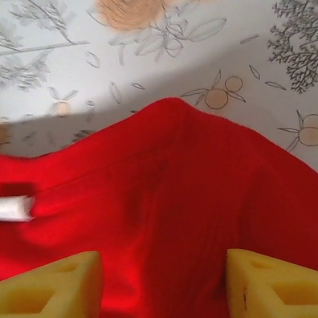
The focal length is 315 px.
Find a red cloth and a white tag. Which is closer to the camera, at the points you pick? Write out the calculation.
Red cloth: pixel (173, 186), depth ≈ 11.3 cm
White tag: pixel (3, 208), depth ≈ 13.7 cm
Compare the depths: 11.3 < 13.7
Closer: red cloth
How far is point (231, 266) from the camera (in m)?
0.084
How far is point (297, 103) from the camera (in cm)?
14.7
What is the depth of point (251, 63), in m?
0.154
